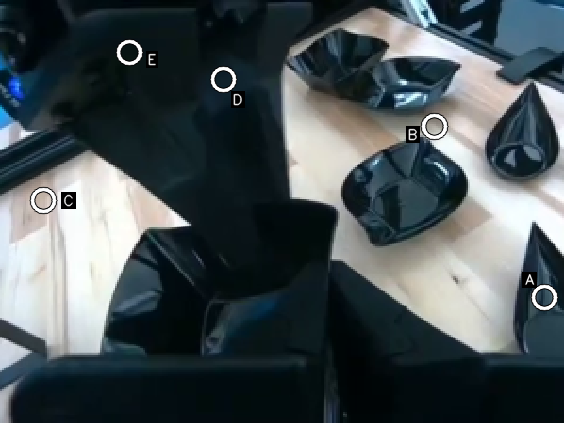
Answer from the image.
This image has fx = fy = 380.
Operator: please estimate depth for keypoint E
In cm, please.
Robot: 8.5 cm
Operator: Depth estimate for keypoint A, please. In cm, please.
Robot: 21.9 cm
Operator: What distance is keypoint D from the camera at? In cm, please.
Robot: 11.4 cm
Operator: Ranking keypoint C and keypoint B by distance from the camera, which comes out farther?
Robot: keypoint C
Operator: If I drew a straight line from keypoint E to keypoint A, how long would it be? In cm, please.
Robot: 24.7 cm
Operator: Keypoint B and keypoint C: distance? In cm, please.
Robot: 44.0 cm
